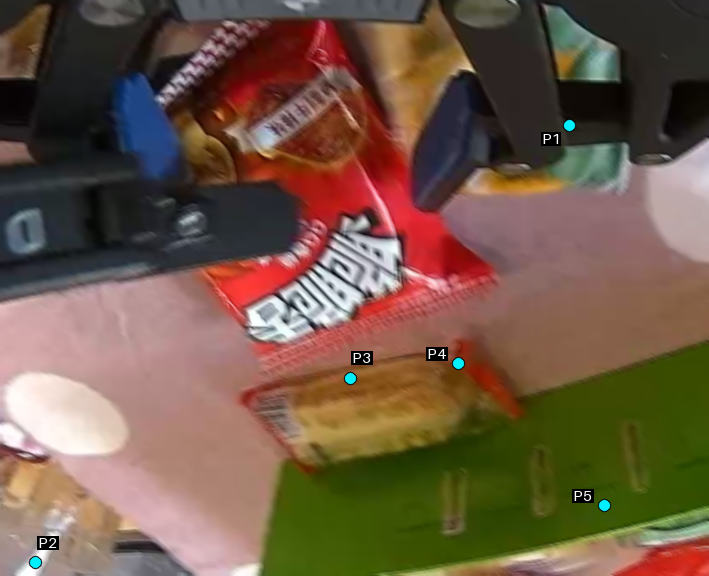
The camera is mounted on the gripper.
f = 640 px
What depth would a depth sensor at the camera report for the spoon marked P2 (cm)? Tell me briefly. Approximately 45.9 cm.
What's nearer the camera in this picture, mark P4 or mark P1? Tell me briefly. Mark P1, I think.
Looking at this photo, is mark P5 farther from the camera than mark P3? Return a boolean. False
